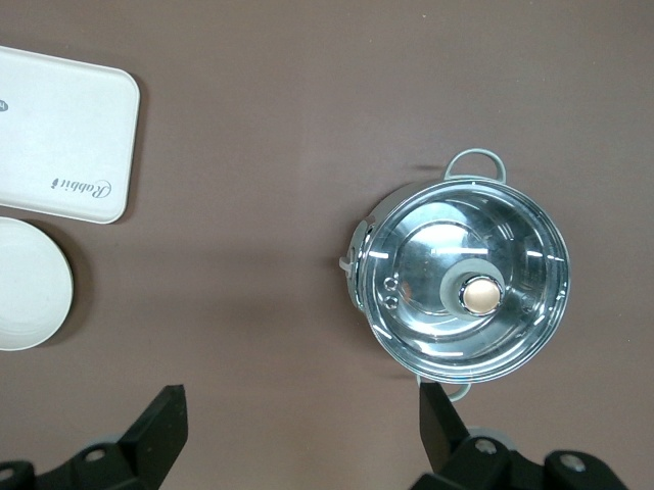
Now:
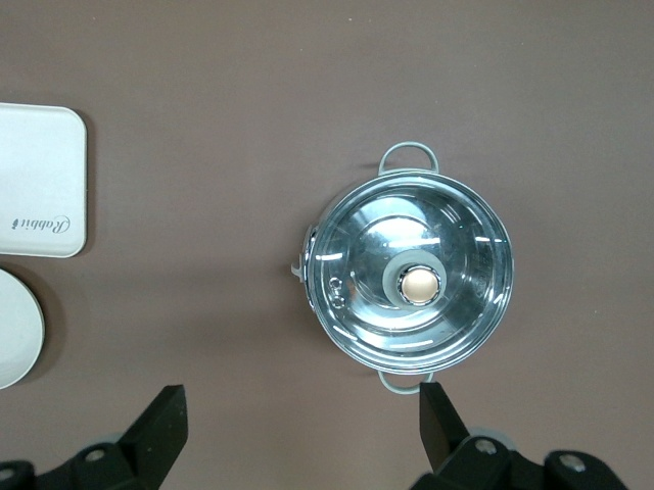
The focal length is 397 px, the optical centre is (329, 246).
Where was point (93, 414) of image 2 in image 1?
[111, 386]
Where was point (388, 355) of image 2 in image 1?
[430, 361]
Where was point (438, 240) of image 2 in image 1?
[486, 251]
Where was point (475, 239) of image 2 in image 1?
[526, 253]
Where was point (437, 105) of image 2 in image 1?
[500, 115]
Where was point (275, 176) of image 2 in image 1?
[327, 166]
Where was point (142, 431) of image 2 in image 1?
on the gripper
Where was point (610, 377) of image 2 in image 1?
[635, 407]
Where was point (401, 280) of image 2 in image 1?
[463, 288]
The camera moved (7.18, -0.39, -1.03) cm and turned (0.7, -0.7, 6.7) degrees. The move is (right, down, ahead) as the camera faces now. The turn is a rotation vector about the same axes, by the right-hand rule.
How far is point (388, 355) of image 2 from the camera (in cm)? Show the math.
Same point in image 1: (430, 361)
Lens distortion: small
Without the rotation = (430, 361) rotated by (-0.7, 0.7, -6.7) degrees = (449, 354)
Parallax in x = 449 − 388 = 61 px
Pixels from centre = 449 − 329 = 120 px
Depth = (focal length × move right − pixels from centre × move ahead) / parallax = (397 × 7.18 − 120 × (-1.03)) / 61 = (2850.46 − (-123.6)) / 61 = 2974.06 / 61 = 48.8 cm
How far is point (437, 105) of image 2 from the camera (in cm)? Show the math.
Same point in image 1: (500, 115)
Lens distortion: small
Without the rotation = (500, 115) rotated by (-0.7, 0.7, -6.7) degrees = (489, 100)
Parallax in x = 489 − 437 = 52 px
Pixels from centre = 489 − 329 = 160 px
Depth = (focal length × move right − pixels from centre × move ahead) / parallax = (397 × 7.18 − 160 × (-1.03)) / 52 = (2850.46 − (-164.8)) / 52 = 3015.26 / 52 = 58.0 cm
